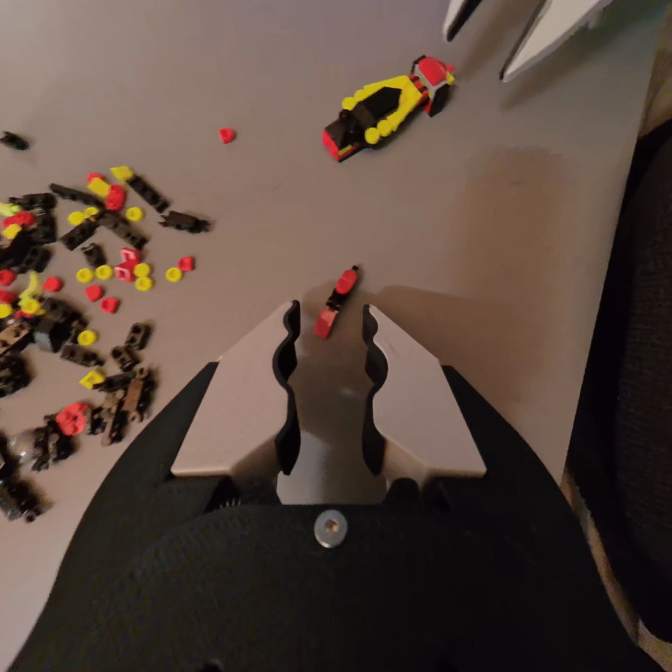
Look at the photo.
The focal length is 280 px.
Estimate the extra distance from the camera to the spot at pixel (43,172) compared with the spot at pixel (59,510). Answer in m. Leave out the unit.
0.027

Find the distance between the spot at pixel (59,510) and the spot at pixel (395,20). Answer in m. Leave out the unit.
0.352

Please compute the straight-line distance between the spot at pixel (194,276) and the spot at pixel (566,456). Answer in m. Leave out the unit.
0.226

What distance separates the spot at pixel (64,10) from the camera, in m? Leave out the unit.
0.188

